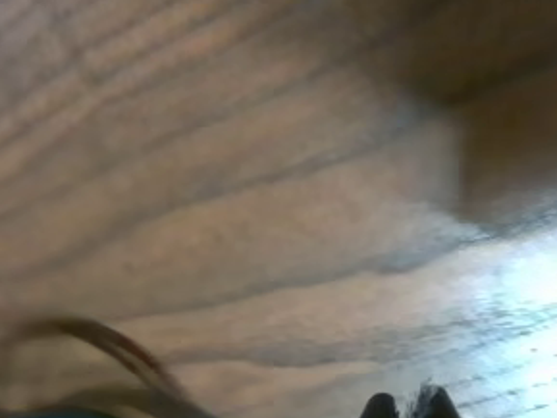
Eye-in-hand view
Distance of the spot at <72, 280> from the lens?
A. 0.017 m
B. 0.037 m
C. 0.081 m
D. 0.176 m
D.
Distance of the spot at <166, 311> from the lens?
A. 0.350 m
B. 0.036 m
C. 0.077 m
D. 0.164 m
D.
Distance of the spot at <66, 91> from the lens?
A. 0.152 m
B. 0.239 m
A.
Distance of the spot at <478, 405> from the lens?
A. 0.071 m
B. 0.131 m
B.
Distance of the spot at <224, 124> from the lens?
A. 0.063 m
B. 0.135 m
B.
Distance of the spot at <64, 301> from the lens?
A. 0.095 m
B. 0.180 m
B.
